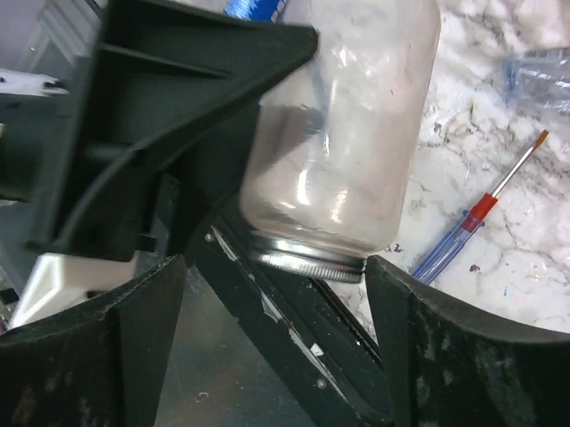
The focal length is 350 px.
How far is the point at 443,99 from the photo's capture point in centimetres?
35.7

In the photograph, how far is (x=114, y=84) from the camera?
132 mm

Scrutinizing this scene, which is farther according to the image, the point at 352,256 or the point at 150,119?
the point at 352,256

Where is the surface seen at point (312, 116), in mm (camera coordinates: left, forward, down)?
(-9, 136, -39)

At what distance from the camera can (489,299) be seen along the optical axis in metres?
0.359

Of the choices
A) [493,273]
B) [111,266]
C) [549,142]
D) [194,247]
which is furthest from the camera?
[493,273]

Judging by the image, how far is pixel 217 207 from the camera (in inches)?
7.95

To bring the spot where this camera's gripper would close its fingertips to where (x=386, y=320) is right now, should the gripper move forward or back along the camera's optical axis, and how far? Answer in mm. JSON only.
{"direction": "back", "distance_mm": 29}

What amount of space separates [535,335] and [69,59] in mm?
688

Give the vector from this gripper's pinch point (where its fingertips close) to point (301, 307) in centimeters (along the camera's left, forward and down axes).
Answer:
(-2.3, 29.3, 9.6)

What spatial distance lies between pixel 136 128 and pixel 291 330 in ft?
1.216

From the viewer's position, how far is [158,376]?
0.119m

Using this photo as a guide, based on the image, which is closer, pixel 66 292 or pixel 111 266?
pixel 66 292

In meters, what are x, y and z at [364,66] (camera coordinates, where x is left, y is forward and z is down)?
(-0.029, 0.132, -0.057)

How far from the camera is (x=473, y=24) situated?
13.37 inches

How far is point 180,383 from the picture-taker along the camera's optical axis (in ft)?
1.743

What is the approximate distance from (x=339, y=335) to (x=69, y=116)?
382 mm

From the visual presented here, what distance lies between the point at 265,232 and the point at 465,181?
0.930ft

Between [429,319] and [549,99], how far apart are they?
346 mm

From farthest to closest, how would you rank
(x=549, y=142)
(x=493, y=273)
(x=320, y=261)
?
(x=493, y=273), (x=549, y=142), (x=320, y=261)

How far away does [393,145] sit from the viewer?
0.139 metres

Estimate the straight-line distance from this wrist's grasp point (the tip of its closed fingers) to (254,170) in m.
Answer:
0.039

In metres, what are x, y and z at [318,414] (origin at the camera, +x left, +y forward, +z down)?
(-0.039, 0.447, 0.256)

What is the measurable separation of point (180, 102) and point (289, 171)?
4.9 cm

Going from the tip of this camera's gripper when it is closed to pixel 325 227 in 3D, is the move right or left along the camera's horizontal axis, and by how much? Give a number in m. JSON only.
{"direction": "right", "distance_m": 0.021}

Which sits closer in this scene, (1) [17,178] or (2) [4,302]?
(1) [17,178]

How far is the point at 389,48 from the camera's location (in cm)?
13.2
